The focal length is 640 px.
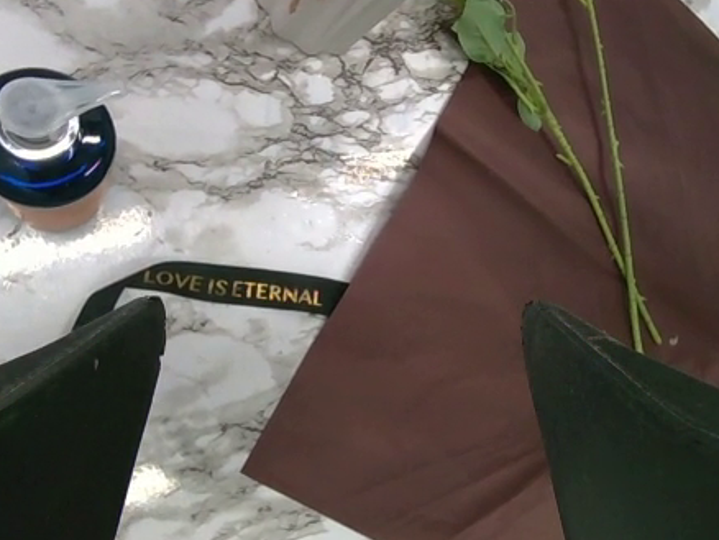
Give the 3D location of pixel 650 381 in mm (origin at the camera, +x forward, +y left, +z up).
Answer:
(95, -43, -16)

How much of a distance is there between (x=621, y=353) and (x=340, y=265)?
0.337 m

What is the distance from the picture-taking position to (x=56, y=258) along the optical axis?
1.221ft

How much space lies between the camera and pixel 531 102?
1.614 feet

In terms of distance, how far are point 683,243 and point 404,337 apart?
28.7 centimetres

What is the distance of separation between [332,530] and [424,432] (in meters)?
0.090

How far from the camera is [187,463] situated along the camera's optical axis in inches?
15.73

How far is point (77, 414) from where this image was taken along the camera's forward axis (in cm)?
10.8

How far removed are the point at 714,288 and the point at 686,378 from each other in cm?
55.0

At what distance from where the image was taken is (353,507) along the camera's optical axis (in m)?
0.441

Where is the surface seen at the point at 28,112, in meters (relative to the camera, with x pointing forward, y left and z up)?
(0.207, 0.108, 0.051)

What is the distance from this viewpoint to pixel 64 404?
4.06 inches

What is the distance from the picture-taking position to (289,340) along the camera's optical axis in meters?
0.426

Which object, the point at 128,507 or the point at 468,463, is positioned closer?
the point at 128,507

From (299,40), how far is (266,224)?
0.123 m

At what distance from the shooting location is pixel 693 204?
570 millimetres

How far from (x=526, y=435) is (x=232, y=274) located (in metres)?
0.258

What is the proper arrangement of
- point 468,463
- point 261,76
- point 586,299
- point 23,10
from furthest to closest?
point 586,299
point 468,463
point 261,76
point 23,10

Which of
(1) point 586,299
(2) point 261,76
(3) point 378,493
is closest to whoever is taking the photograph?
(2) point 261,76

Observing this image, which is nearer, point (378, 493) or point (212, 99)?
point (212, 99)

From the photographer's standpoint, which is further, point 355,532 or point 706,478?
point 355,532

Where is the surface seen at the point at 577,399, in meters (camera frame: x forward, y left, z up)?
(0.113, -0.038, -0.023)

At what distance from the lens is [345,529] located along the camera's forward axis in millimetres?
439
